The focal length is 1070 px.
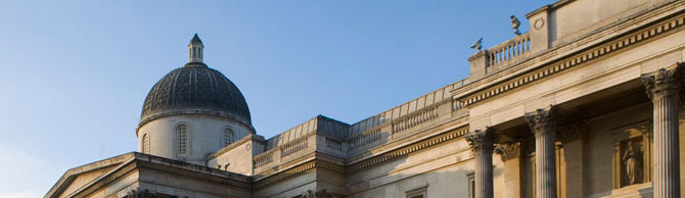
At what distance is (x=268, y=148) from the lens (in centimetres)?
5066

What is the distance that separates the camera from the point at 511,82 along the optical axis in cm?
3400

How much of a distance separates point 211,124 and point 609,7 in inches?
1279

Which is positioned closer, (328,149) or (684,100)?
(684,100)

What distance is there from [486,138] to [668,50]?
757 centimetres

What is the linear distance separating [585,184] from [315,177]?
13.7 meters

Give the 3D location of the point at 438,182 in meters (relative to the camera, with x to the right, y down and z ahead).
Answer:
(3.58, 3.12, 40.03)

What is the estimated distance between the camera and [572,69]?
32.0 meters

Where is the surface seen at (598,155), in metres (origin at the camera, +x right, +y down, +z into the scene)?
(7.92, 1.75, 33.06)

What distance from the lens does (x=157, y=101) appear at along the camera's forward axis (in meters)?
60.9

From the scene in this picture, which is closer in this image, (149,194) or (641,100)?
(641,100)

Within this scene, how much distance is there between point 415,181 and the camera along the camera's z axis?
41.1 meters

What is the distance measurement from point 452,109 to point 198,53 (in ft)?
94.3

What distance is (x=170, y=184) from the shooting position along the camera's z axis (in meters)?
44.9

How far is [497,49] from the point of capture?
118ft

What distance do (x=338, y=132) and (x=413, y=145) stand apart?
7.14 meters

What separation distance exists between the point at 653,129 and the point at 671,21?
305 cm

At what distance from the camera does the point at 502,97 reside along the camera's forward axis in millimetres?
34469

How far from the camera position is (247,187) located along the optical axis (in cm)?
4784

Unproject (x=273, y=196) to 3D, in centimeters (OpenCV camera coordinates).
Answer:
(-298, 422, 4622)

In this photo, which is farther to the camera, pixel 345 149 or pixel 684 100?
pixel 345 149
